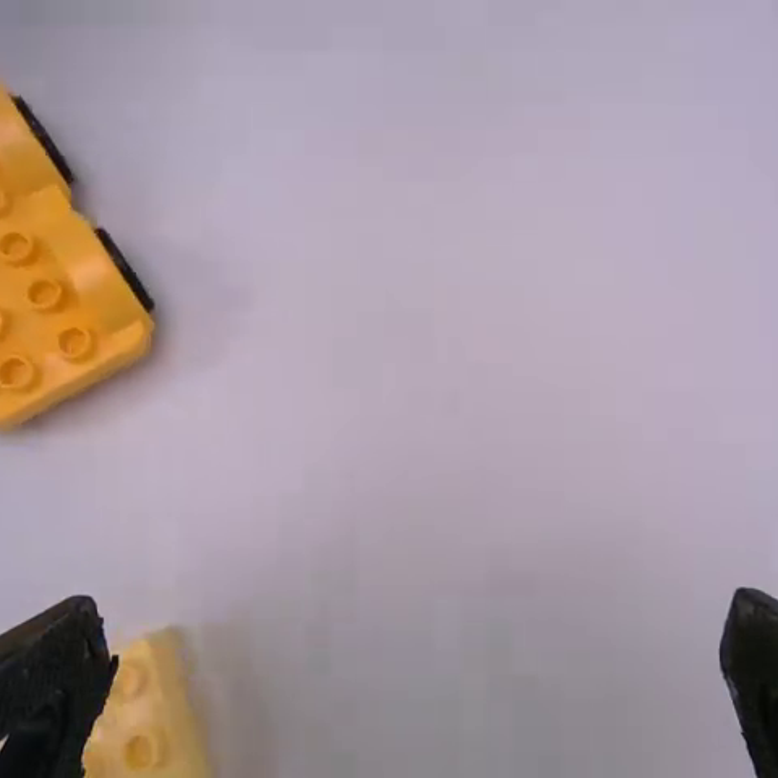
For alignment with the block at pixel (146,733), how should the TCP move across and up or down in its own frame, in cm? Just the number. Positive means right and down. -6.3, 6.3
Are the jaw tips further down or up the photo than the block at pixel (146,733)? up
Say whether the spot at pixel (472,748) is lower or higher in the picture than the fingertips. lower
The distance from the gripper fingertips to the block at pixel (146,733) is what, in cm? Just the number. 9.3
